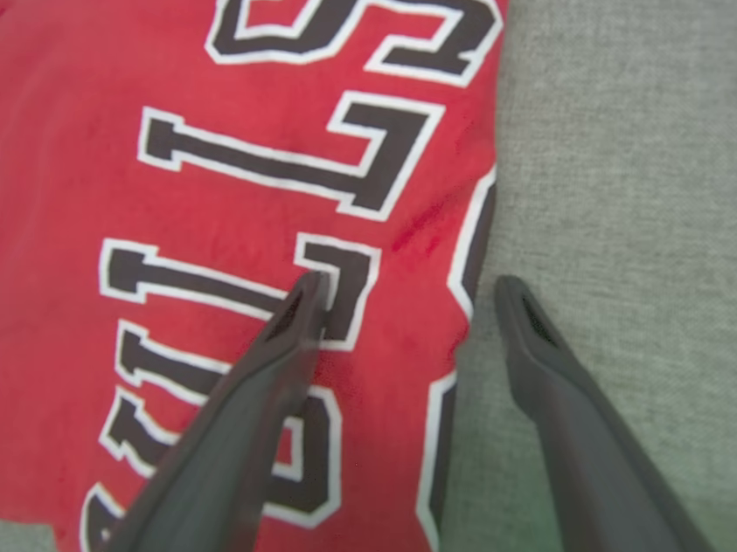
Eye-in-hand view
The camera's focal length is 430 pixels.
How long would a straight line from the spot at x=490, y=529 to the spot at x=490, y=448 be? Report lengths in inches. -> Just about 0.7in.
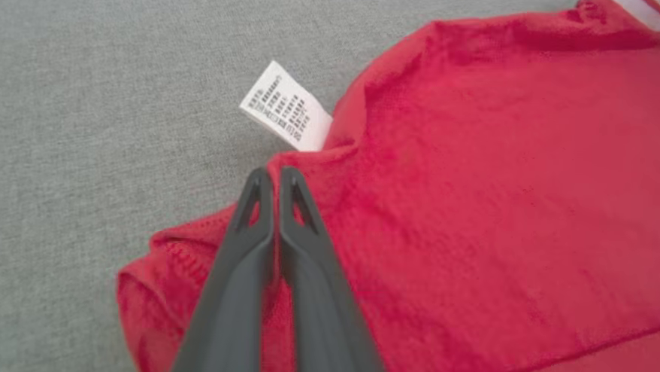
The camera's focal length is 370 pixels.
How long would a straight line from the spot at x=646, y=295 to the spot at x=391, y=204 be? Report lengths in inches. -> Just about 4.0in.
